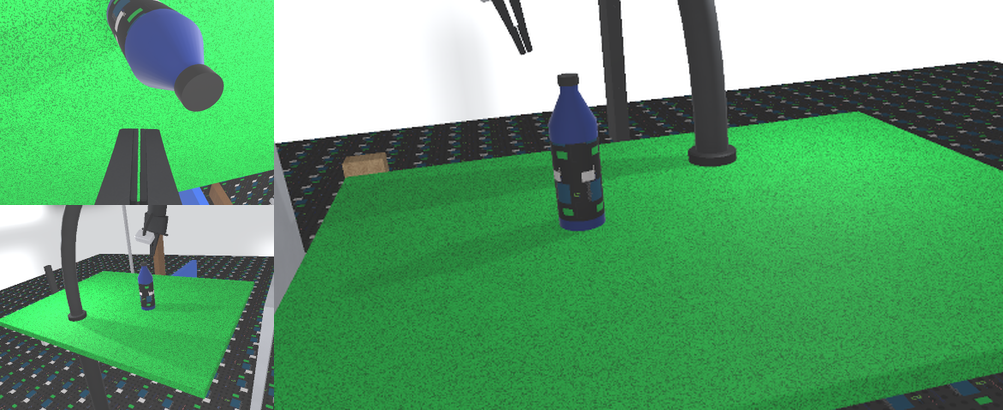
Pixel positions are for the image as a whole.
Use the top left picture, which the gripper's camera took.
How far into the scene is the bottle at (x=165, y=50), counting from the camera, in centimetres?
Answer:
About 17 centimetres from the camera.
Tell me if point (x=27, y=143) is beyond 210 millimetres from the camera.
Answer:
Yes
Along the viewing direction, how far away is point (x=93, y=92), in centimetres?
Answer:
The camera is 38 centimetres from point (x=93, y=92).
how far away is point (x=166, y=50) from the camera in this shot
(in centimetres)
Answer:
17 centimetres.
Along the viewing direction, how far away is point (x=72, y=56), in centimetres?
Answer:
Roughly 34 centimetres.
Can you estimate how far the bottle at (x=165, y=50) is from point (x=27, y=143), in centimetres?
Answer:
I get 34 centimetres.
